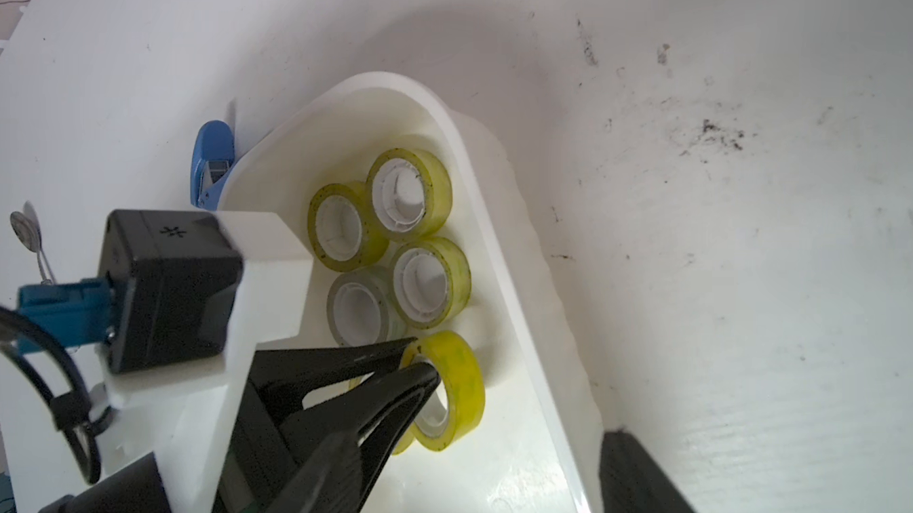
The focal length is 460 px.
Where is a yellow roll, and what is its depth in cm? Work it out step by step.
Pixel: (348, 243)
Edges: (326, 186), (359, 267)
Apparent size = sqrt((359 - 326)^2 + (267 - 186)^2) = 87 px
Actual size ≈ 4.7 cm
Depth = focal length * actual size / apparent size = 460 * 4.7 / 87 = 24.9 cm
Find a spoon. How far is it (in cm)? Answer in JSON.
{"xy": [23, 226], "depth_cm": 51.8}
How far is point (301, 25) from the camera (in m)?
0.29
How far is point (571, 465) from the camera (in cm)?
14.7
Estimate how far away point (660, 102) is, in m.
0.19
